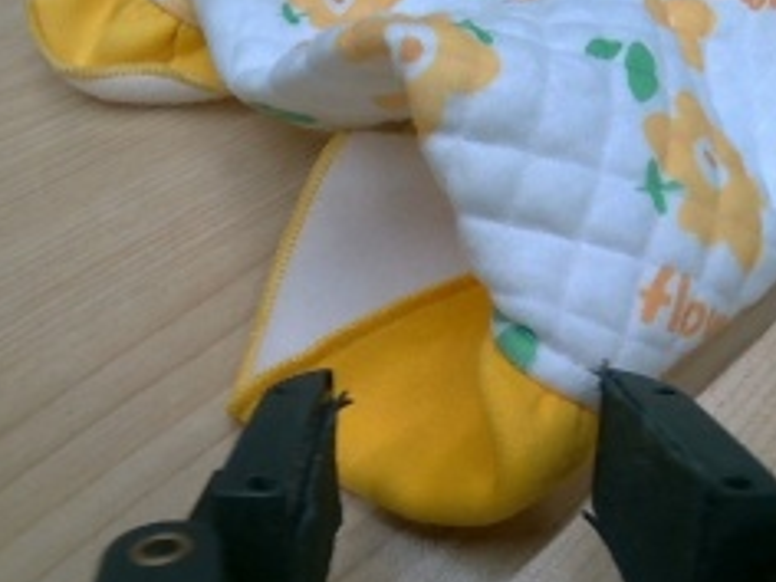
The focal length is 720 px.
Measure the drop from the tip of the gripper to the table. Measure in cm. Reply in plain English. The tips are 1.6 centimetres up.
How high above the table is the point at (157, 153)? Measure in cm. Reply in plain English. Its height is 0.0 centimetres.
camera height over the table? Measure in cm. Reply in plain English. It's 12.0 centimetres up.
